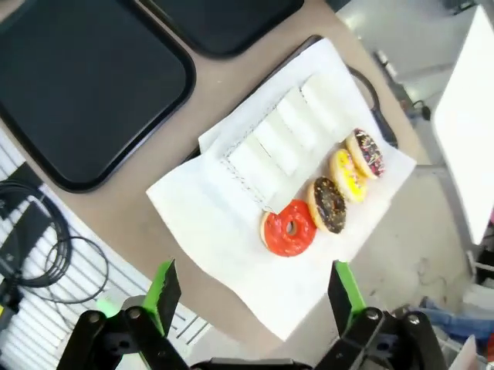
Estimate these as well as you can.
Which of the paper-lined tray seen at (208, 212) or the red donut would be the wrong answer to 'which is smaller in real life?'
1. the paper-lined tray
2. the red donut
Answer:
1
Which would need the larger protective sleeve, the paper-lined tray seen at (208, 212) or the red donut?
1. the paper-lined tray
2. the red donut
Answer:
1
